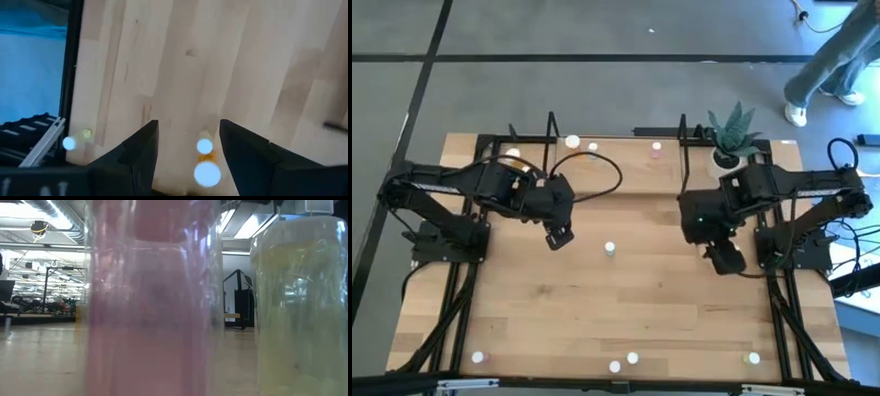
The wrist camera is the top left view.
How far up or down in the gripper frame must the TCP shift to be aligned with the smaller bottle near (x=204, y=146) in centimeters? Round it. Count up as positive.
-13
Is the orange bottle near (x=206, y=171) less than 10 centimetres away from the gripper tips or not?
No
Tell me how much farther the gripper must advance to line up with the smaller bottle near (x=204, y=146). Give it in centimeters. Round it.
16
Where does the smaller bottle near (x=204, y=146) sit laterally compared with the fingertips in centimeters? Round it. Count right as positive.
+4
